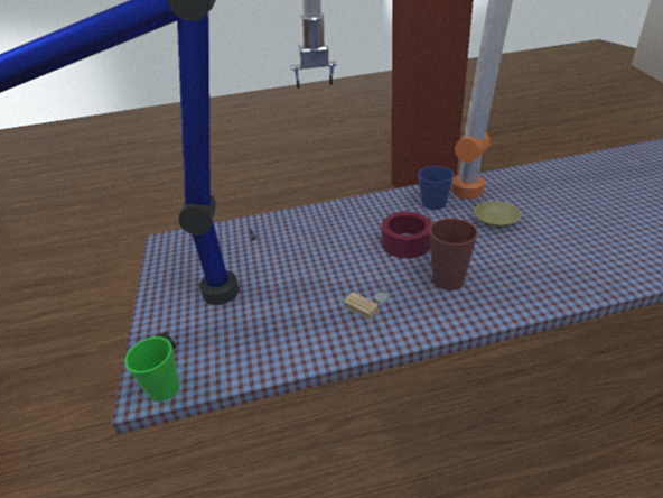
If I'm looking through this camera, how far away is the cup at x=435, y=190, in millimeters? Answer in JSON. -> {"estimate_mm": 1008}
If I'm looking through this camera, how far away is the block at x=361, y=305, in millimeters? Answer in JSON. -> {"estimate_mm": 786}
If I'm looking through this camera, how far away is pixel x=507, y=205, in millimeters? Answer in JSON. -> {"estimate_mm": 1004}
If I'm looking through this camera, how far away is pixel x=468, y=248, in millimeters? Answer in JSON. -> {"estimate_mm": 759}
